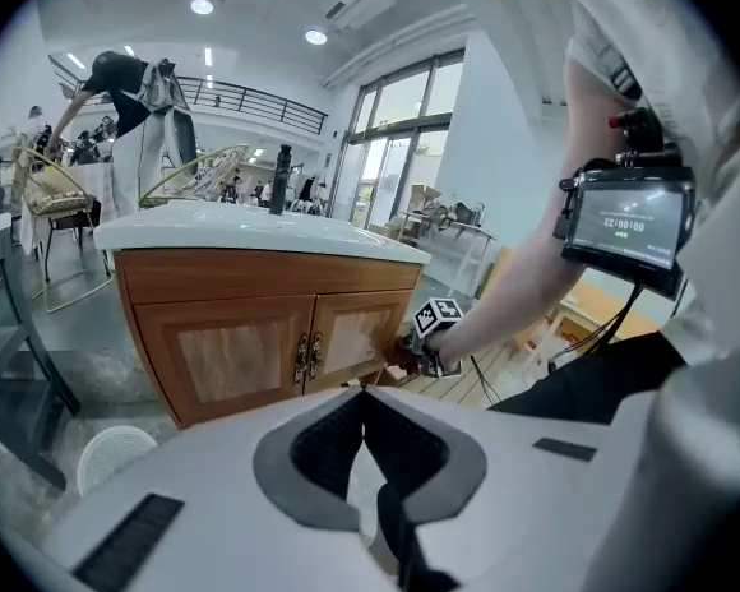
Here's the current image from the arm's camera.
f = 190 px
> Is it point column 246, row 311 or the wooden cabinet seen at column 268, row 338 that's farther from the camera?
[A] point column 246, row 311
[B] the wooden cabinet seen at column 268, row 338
B
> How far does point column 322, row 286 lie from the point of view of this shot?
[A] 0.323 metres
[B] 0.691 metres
A
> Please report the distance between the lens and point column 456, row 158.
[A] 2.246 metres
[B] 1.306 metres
A
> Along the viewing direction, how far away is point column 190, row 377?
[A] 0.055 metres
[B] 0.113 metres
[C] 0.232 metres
C
